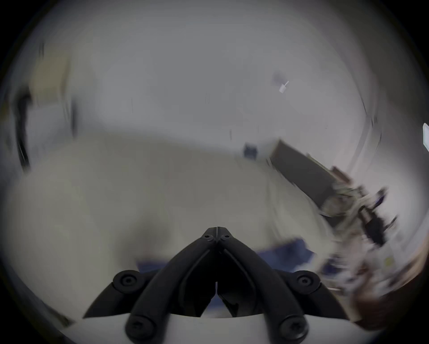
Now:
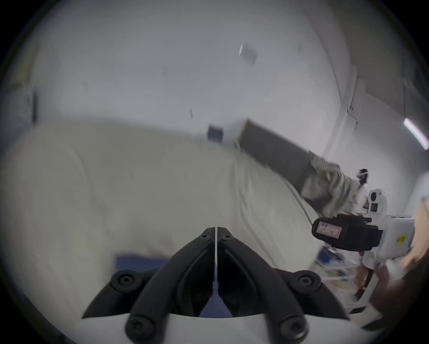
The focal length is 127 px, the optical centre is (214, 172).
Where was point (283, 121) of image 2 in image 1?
[310, 137]
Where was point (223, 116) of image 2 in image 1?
[257, 134]
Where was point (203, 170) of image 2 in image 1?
[245, 191]
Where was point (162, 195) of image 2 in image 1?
[220, 214]
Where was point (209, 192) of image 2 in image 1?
[251, 210]
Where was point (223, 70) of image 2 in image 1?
[257, 92]
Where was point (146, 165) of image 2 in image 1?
[203, 187]
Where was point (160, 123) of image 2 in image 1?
[200, 140]
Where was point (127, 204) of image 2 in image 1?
[198, 221]
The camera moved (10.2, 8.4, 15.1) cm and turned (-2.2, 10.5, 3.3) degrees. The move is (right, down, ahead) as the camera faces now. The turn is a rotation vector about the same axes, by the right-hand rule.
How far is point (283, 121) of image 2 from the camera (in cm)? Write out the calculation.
In image 1: (310, 137)
Lens distortion: too large to triangulate
Depth by eye ≈ 162.0 cm
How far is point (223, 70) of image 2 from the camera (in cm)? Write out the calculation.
In image 1: (257, 92)
Lens distortion: too large to triangulate
Depth by eye ≈ 92.2 cm
